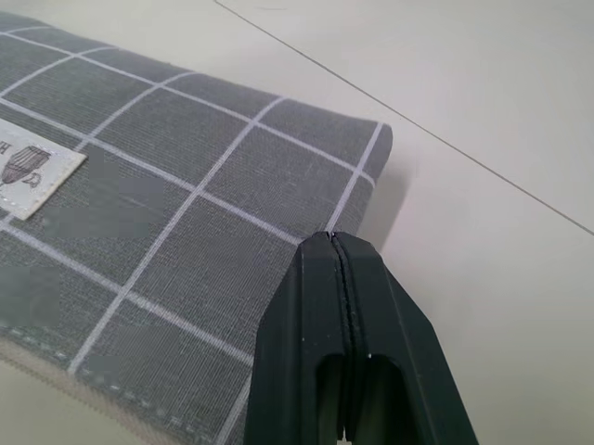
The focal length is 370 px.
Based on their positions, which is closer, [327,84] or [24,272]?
[24,272]

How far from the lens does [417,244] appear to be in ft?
0.439

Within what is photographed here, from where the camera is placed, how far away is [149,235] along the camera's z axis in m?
0.101

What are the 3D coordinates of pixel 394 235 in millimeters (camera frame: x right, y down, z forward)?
(37, 5, 133)

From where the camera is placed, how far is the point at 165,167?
11.5cm

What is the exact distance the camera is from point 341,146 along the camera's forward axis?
131 millimetres

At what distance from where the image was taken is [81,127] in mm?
123

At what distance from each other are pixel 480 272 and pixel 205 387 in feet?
0.340

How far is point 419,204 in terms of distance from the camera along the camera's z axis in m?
0.147

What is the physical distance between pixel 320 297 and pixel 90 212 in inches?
2.96

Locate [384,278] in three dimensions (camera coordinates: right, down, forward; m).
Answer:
(0.018, 0.011, 0.072)

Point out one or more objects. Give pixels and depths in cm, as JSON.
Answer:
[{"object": "fabric", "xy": [185, 232], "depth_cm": 10.2}]

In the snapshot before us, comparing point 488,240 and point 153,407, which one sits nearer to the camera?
point 153,407

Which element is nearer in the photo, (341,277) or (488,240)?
(341,277)

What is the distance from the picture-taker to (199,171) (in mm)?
115

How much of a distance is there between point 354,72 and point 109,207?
6.26 inches

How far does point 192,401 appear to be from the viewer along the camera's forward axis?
80 millimetres

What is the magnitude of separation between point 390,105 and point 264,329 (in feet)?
0.528
